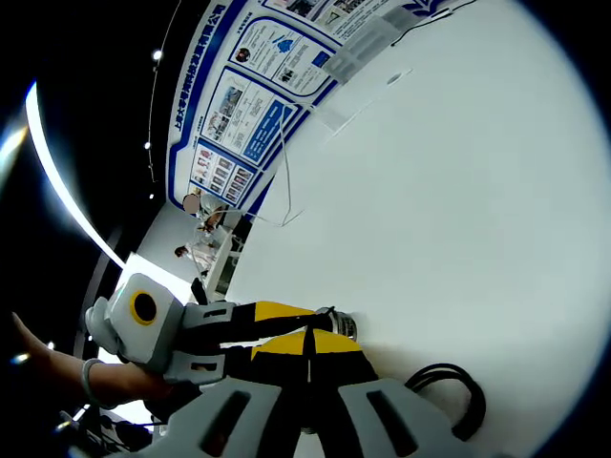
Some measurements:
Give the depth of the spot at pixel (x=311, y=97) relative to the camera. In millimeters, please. 1804
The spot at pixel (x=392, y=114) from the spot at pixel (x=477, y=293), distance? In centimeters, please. 26.6
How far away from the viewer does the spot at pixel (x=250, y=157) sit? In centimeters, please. 262.5
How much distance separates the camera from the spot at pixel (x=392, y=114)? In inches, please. 9.3
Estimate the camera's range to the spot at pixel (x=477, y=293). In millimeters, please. 72
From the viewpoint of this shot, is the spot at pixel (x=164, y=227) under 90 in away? No.
